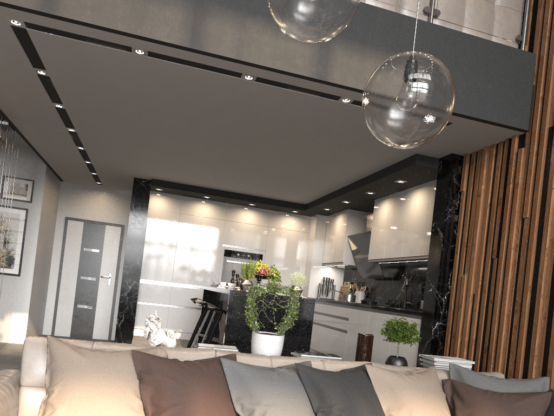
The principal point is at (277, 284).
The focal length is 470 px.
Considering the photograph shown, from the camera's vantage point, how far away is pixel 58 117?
4.69m

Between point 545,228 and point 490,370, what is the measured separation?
116cm

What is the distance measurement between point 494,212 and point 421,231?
1210 millimetres

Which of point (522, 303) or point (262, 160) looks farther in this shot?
point (262, 160)

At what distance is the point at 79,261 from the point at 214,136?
15.1ft

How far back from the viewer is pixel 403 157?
15.4 feet

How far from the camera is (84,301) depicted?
27.1ft

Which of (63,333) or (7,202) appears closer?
(7,202)

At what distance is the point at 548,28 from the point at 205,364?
357 cm

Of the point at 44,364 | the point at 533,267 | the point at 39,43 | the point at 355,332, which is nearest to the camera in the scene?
the point at 44,364

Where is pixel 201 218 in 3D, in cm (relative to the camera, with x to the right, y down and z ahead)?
(-123, -108, 771)

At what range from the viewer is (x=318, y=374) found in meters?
2.51

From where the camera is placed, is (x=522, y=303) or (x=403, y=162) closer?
(x=522, y=303)

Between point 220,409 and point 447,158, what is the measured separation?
3389mm

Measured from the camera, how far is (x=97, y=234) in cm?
829

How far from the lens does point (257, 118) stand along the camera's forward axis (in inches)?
160

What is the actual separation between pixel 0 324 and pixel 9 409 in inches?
215

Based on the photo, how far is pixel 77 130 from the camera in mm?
5056

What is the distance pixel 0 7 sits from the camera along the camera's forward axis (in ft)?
9.06

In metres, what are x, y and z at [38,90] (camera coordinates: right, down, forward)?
(-2.02, -1.65, 4.02)

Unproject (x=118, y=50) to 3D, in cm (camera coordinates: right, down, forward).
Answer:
(-105, -155, 313)

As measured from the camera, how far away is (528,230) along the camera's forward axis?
141 inches

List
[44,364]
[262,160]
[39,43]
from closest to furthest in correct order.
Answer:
1. [44,364]
2. [39,43]
3. [262,160]
